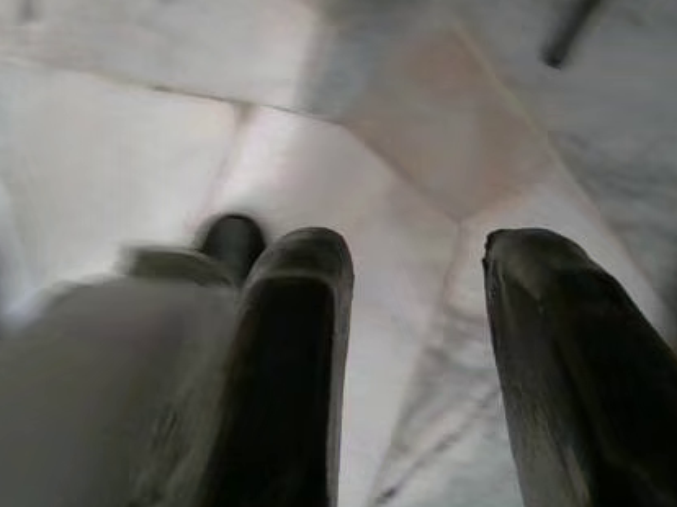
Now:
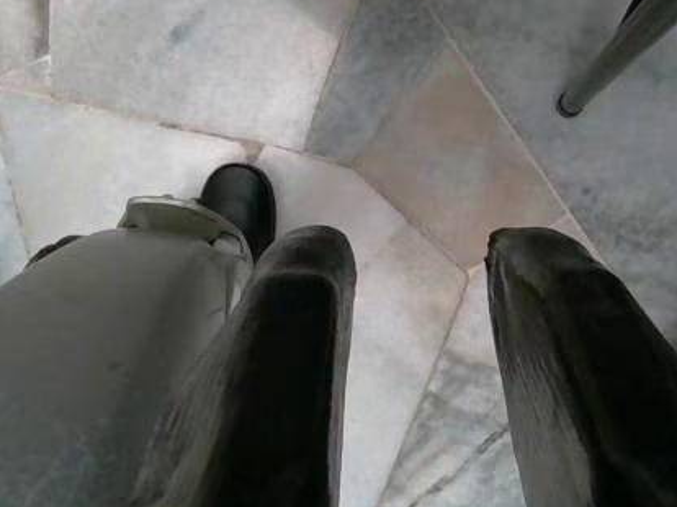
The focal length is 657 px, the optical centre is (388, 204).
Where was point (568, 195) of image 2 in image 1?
[559, 145]
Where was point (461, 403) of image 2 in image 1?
[463, 357]
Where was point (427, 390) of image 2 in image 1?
[429, 346]
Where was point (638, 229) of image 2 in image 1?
[629, 176]
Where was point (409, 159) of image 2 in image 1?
[400, 114]
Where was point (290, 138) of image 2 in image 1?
[281, 96]
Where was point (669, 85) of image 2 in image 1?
[651, 33]
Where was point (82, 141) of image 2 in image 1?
[72, 107]
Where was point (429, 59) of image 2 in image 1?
[415, 14]
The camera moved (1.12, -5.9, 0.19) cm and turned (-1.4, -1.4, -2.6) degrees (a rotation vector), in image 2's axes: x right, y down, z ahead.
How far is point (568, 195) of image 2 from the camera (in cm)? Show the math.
Match in image 1: (559, 145)
Lens distortion: small
Without the rotation = (559, 145) rotated by (1.4, 1.4, 2.6) degrees = (580, 137)
Shift in y = 137 - 195 = -58 px
Pixels from centre = 137 - 204 = -67 px
Depth = (focal length * move down - pixels from centre * move ahead) / shift = (657 * (-5.9) - (-67) * 0.19) / (-58) = (-3876.3 - (-12.73)) / (-58) = -3863.57 / (-58) = 66.6 cm
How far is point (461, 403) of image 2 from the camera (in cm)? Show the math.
Match in image 1: (463, 357)
Lens distortion: small
Without the rotation = (463, 357) rotated by (1.4, 1.4, 2.6) degrees = (472, 344)
Shift in y = 344 - 403 = -59 px
Pixels from centre = 344 - 204 = 140 px
Depth = (focal length * move down - pixels from centre * move ahead) / shift = (657 * (-5.9) - 140 * 0.19) / (-59) = (-3876.3 - 26.6) / (-59) = -3902.9 / (-59) = 66.2 cm
